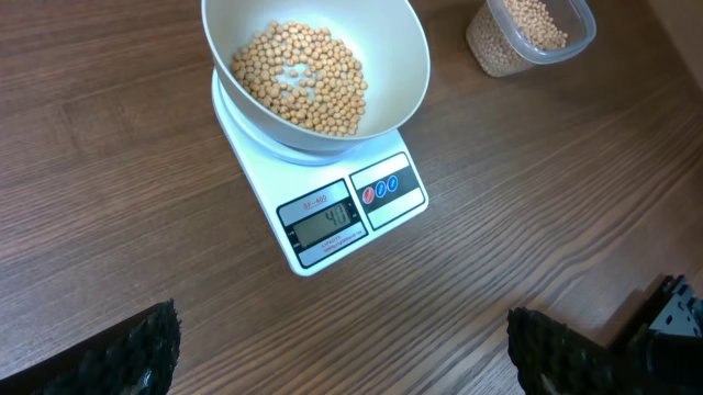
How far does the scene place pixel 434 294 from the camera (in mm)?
343

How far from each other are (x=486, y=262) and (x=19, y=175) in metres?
0.40

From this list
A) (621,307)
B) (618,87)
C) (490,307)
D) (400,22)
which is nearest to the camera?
(400,22)

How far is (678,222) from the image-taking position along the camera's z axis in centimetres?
53.1

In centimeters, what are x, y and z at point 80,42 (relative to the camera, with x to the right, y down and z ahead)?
(-21.6, -12.5, 28.1)

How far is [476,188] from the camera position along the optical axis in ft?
1.30

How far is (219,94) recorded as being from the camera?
0.29 m

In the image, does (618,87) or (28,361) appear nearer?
(28,361)

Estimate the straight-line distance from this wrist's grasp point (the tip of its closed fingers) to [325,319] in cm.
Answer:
21.5

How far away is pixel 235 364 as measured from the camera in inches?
10.40

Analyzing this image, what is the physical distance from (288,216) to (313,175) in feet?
0.14

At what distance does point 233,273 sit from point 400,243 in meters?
0.15

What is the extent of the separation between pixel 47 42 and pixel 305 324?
29.8 cm

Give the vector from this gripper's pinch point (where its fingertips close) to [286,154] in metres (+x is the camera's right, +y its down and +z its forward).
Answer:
(-0.051, -0.069, 0.187)

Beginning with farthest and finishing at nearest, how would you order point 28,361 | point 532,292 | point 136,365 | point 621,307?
point 621,307, point 532,292, point 28,361, point 136,365

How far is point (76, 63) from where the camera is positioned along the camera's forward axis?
0.28 meters

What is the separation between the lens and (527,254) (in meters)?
0.40

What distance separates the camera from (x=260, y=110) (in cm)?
21.1

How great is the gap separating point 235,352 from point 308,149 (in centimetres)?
16.1

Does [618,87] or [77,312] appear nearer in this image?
[77,312]

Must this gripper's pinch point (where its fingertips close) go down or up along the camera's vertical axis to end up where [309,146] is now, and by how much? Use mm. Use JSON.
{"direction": "up", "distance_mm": 70}

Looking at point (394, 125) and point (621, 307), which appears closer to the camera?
point (394, 125)

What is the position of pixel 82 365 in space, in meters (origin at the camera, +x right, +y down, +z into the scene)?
(-0.048, 0.030, 0.063)

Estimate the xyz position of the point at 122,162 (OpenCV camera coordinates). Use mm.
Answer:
(-175, -27, 270)

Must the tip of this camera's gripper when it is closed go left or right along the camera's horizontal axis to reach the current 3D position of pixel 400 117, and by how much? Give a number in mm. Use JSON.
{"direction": "right", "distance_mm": 36}

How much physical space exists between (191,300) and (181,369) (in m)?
0.05

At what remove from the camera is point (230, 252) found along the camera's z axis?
0.928ft
